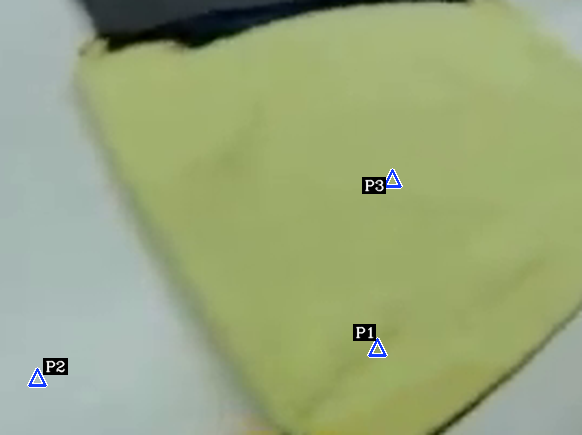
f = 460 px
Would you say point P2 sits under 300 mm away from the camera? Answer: yep
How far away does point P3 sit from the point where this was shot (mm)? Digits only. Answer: 191
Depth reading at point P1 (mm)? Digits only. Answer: 144
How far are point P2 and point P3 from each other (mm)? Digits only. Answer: 156
